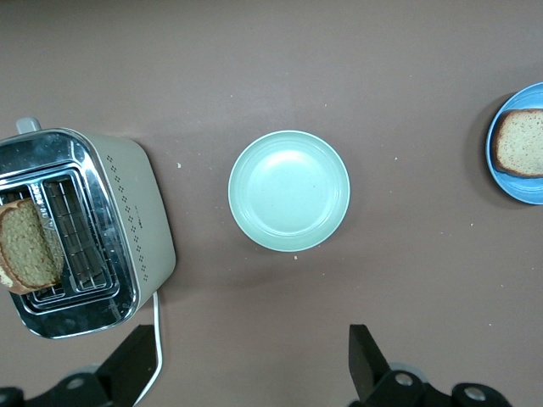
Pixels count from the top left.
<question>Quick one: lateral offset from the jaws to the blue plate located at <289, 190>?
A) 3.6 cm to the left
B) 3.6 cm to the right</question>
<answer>B)</answer>
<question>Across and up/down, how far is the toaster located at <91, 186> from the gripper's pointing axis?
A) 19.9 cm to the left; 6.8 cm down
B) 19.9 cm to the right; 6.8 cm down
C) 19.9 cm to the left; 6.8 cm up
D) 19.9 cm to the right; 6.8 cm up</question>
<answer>C)</answer>
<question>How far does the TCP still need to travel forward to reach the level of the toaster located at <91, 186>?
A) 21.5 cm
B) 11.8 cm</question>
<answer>A)</answer>
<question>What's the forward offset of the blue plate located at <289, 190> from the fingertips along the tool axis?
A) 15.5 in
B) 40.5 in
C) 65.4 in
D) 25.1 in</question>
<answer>A)</answer>
